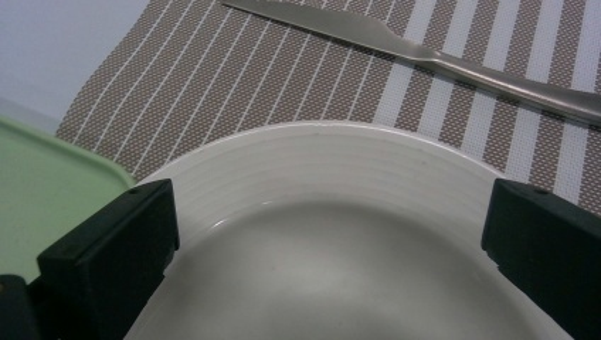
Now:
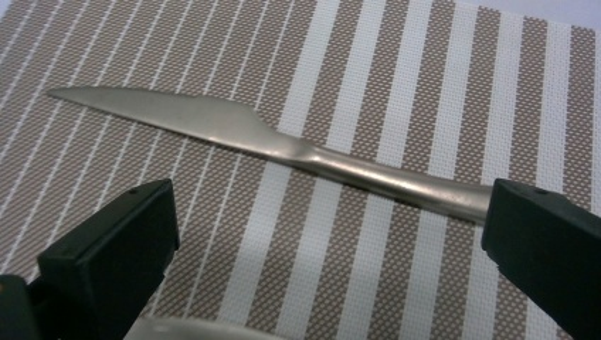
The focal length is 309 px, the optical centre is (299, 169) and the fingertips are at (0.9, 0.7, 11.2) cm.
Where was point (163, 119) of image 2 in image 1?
[312, 25]
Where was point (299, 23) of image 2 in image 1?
out of view
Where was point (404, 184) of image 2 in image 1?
[507, 85]
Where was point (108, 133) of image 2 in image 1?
[268, 33]
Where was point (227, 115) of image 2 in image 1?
[363, 25]
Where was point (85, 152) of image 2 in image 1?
[249, 46]
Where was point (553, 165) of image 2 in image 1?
out of view
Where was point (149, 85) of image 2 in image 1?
[300, 3]
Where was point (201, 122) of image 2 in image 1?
[343, 29]
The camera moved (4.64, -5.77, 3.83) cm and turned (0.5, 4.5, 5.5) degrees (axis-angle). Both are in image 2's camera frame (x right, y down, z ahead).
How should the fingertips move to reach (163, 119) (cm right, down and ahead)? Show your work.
In image 1: (312, 25)
Lens distortion: small
With the camera's turn undone = (312, 25) rotated by (-0.5, -4.5, -5.5) degrees = (274, 29)
Disparity in x = 274 − 163 = 111 px
Pixels from centre = 274 − 299 = -25 px
Depth = (focal length × move right − pixels from centre × move ahead) ÷ disparity = (309 × 4.64 − (-25) × 3.83) ÷ 111 = (1433.76 − (-95.75)) ÷ 111 = 1529.51 ÷ 111 = 13.8 cm
Right of the camera = (x − centre x) × depth ÷ focal length = (163 − 299) × 13.8 ÷ 309 = -6.1 cm
Down from the camera = (y − centre y) × depth ÷ focal length = (119 − 169) × 13.8 ÷ 309 = -2.2 cm
From the fingertips = (right, down, depth) − fingertips = (-6.1, -2.2, 13.8) − (0.9, 0.7, 11.2) = (-7.0, -2.9, 2.6) cm
Would the fingertips close on that exact spot? no
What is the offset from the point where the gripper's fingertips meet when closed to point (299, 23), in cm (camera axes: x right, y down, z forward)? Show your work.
In image 1: out of view, so can't triangulate
Depth ≈ 15.2 cm
Right of the camera = (x − centre x) × depth ÷ focal length = (299 − 299) × 15.2 ÷ 309 = 0.0 cm
Down from the camera = (y − centre y) × depth ÷ focal length = (23 − 169) × 15.2 ÷ 309 = -7.2 cm
From the fingertips = (right, down, depth) − fingertips = (0.0, -7.2, 15.2) − (0.9, 0.7, 11.2) = (-0.9, -7.9, 4.0) cm
Would the fingertips close on that exact spot? no
